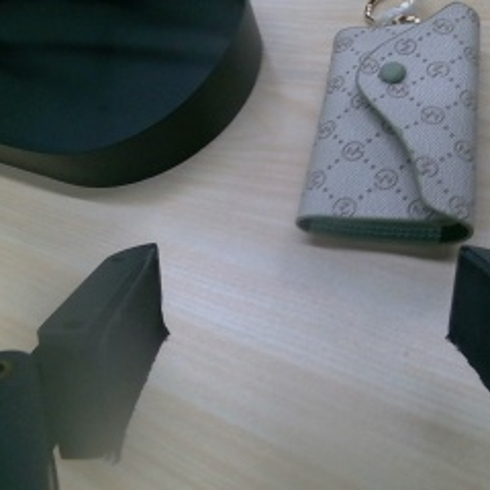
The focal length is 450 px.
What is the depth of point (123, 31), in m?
0.279
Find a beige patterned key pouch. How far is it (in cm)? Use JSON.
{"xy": [388, 188], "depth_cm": 16.4}
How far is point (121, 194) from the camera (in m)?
0.223
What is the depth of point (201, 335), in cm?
18.0
